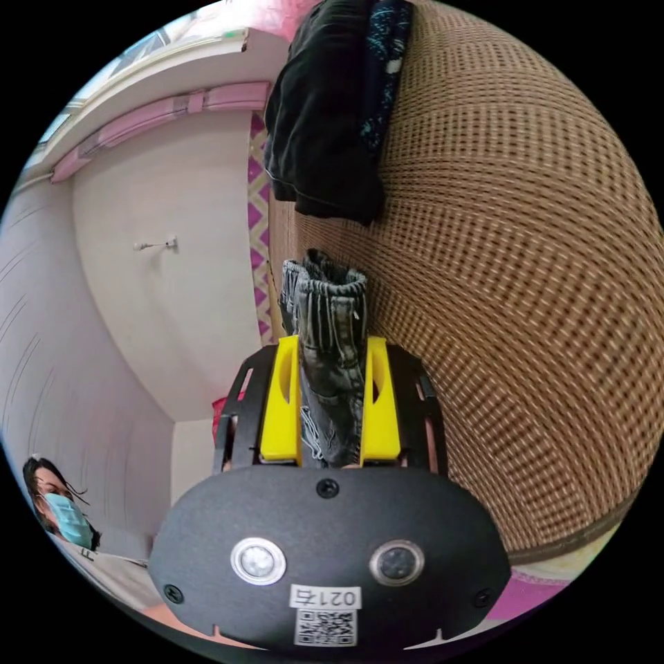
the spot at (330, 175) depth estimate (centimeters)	14
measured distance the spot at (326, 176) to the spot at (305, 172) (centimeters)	2
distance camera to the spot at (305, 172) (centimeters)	14
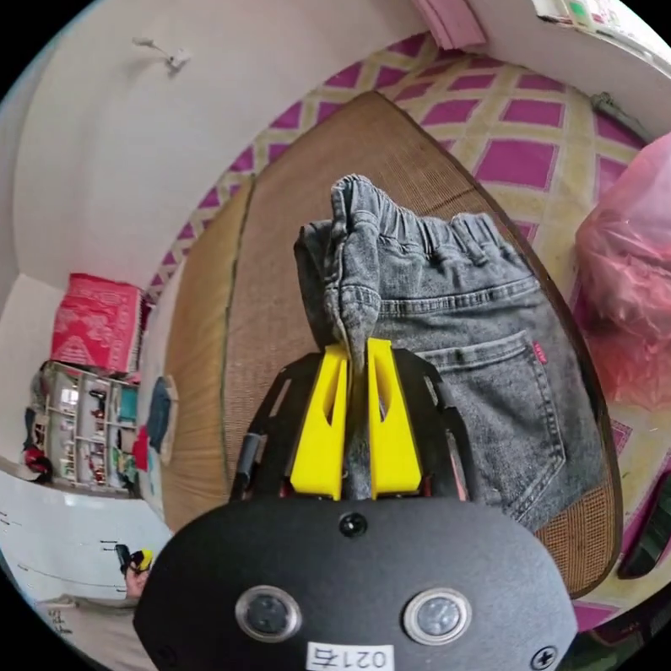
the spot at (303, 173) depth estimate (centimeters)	100
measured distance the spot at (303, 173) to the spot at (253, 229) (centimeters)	36
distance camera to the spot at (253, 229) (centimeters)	112
